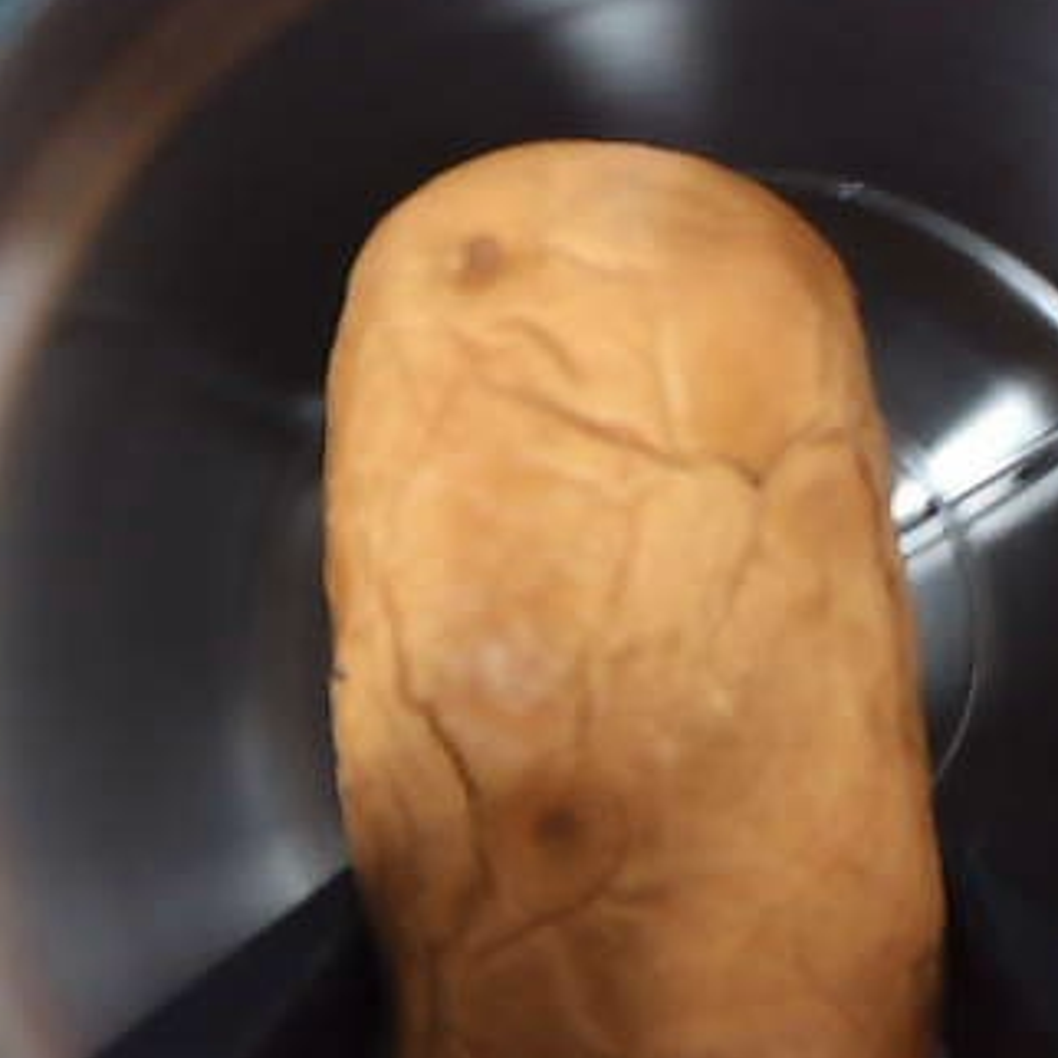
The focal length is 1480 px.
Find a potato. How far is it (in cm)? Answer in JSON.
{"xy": [632, 737], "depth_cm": 9.9}
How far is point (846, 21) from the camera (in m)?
0.154
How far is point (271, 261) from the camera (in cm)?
15.3
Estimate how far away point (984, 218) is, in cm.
17.0
